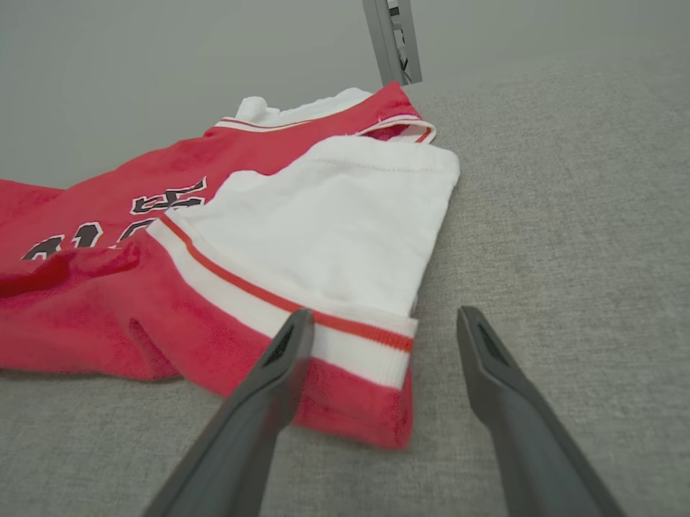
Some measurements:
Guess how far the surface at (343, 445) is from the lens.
~10 cm.

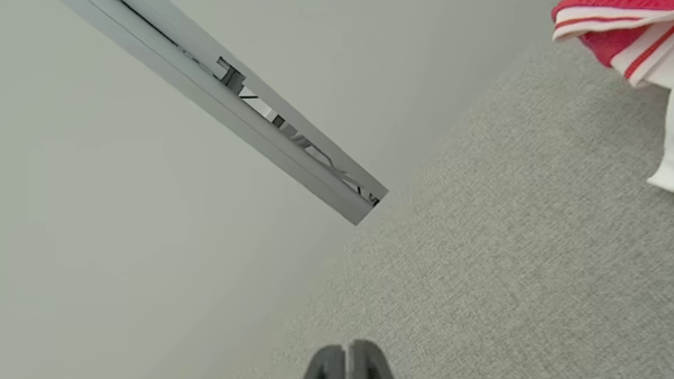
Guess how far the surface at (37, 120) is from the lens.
~68 cm.

